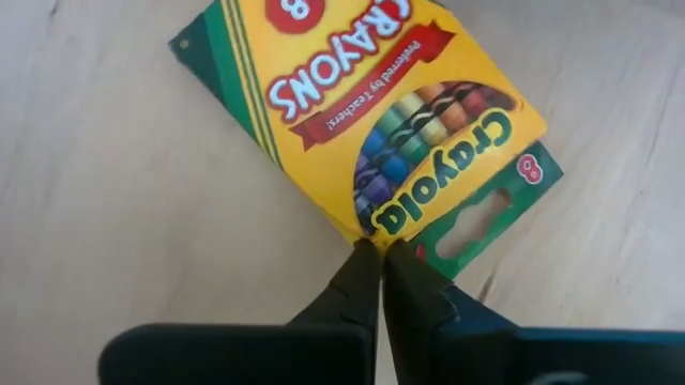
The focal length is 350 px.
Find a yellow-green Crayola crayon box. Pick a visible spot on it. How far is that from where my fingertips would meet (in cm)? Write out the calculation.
Where the fingertips would meet: pixel (377, 256), depth ≈ 11.0 cm
Yellow-green Crayola crayon box: pixel (396, 119), depth ≈ 9.8 cm
Forward = object depth − fingertip depth = 9.8 − 11.0 = -1.2 cm
Right of the fingertips ≈ 0.4 cm
Down from the fingertips ≈ -4.1 cm
Straight-line distance = √(forward² + right² + down²) = √((-1.2)² + 0.4² + (-4.1)²) = 4.3 cm
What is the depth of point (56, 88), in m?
0.109
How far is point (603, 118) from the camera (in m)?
0.122
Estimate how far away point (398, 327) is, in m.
0.082
